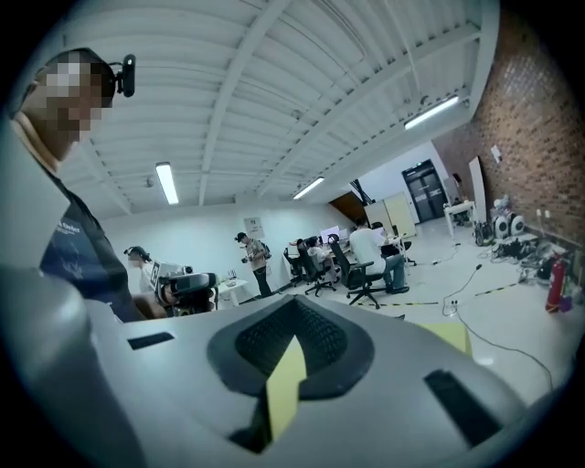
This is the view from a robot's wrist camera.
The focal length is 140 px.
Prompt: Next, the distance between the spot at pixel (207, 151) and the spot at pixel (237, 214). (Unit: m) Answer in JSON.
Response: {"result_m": 2.30}

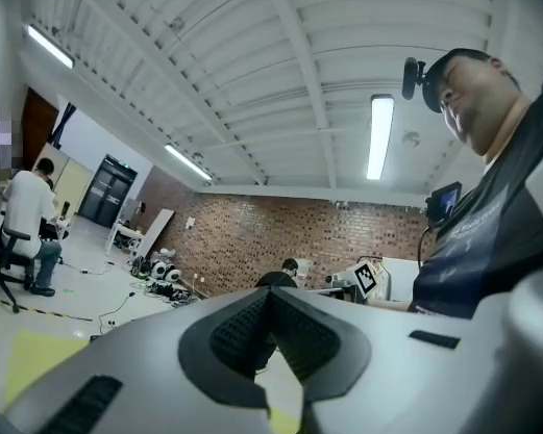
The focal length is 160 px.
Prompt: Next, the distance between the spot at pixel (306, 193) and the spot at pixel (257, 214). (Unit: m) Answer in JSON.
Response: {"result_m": 1.10}

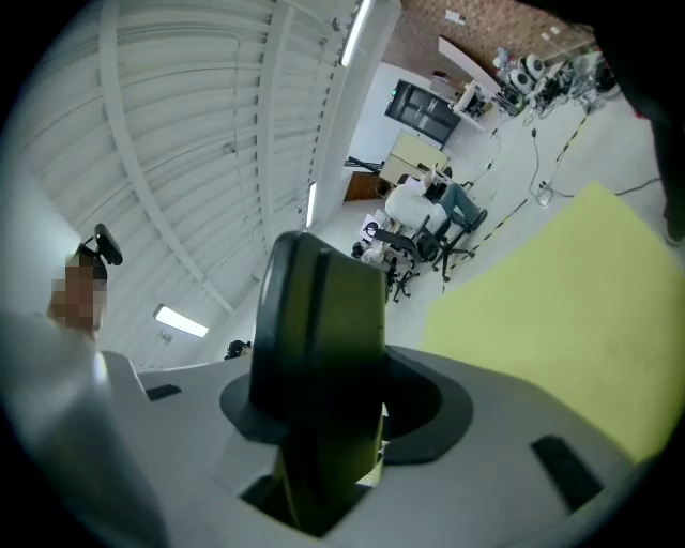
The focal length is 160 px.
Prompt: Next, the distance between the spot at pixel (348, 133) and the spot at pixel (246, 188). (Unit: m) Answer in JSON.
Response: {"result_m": 2.68}

